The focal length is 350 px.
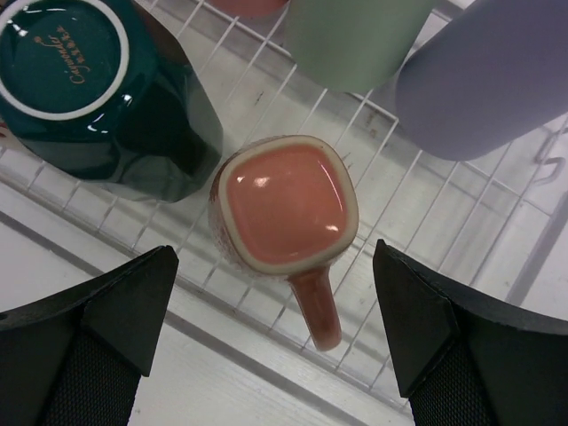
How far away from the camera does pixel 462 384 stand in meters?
0.071

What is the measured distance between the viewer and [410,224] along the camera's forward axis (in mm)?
281

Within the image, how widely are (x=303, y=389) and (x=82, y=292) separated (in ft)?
0.716

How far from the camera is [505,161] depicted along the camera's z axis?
289 millimetres

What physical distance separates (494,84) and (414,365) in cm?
13.3

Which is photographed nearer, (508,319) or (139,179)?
(508,319)

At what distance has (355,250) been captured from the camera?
0.911 ft

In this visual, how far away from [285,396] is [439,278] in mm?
211

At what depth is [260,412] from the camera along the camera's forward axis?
26.7 centimetres

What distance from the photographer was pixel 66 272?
0.865 feet

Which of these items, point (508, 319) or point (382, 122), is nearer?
point (508, 319)

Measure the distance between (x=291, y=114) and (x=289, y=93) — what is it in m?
0.018

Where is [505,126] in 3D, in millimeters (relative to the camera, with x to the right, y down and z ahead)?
(114, -47, 181)

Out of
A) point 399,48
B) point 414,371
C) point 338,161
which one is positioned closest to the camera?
point 414,371

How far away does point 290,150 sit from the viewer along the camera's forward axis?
0.420 feet

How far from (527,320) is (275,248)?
7.8 cm

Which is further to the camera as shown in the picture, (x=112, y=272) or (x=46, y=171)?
(x=46, y=171)

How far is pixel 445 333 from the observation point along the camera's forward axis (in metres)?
0.079

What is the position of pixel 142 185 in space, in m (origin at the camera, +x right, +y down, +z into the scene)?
(-0.072, -0.015, 0.169)

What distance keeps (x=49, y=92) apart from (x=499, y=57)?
0.178 meters

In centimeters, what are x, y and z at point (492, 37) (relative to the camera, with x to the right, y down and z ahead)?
(8.9, -7.8, 15.0)

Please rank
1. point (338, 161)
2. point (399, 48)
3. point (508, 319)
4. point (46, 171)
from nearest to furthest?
point (508, 319), point (338, 161), point (399, 48), point (46, 171)

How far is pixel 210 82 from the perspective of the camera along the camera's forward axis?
0.277 meters
